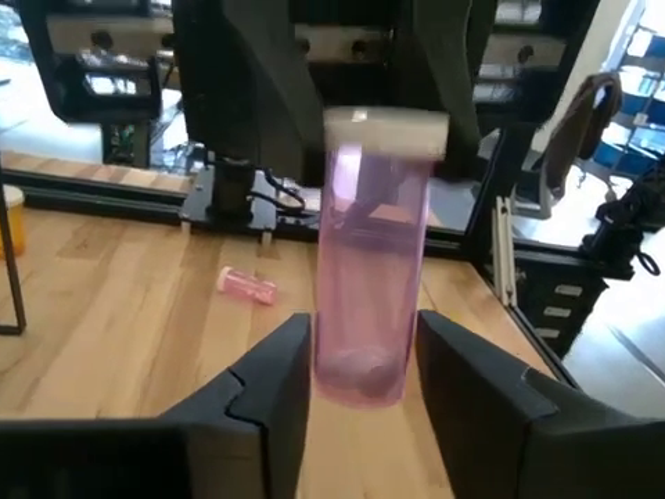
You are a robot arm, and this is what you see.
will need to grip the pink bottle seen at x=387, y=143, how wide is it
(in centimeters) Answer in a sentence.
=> A grasp on the pink bottle seen at x=387, y=143 requires a jaw opening of about 2.1 cm.
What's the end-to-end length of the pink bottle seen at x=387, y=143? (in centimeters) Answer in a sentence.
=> The estimated length of the pink bottle seen at x=387, y=143 is 6.3 cm.
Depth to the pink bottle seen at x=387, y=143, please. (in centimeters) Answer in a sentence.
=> The pink bottle seen at x=387, y=143 appears at a camera distance of 8.5 cm.
